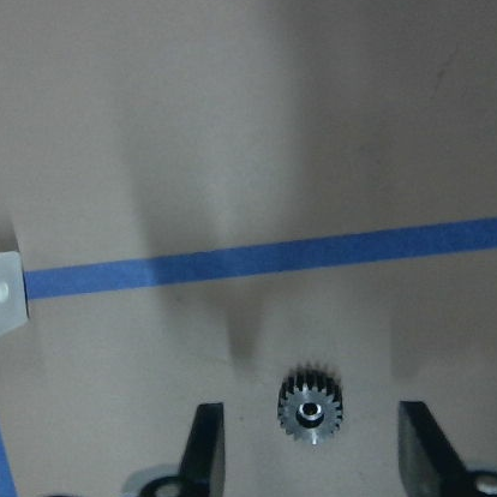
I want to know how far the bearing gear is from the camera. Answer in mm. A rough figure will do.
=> 184
